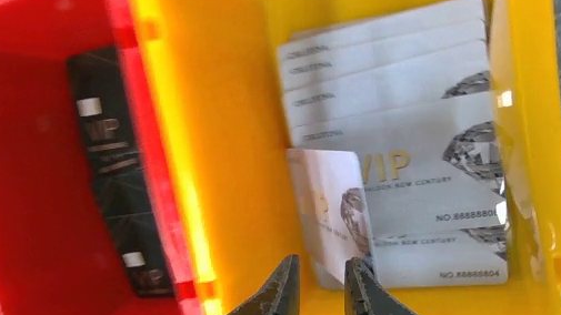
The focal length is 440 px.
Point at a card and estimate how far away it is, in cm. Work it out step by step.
Position in the image: (334, 63)
Endpoints: (280, 77), (483, 25)
Size in pixels = √((483 - 280)² + (77 - 25)²) = 210 px
True size ≈ 8.6 cm
Depth = focal length × true size / size in pixels = 440 × 8.6 / 210 = 18.0 cm
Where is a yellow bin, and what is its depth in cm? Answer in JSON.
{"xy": [216, 9], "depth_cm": 16.3}
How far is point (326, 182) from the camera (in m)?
0.19
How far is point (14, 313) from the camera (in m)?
0.20
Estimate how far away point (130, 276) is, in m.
0.26
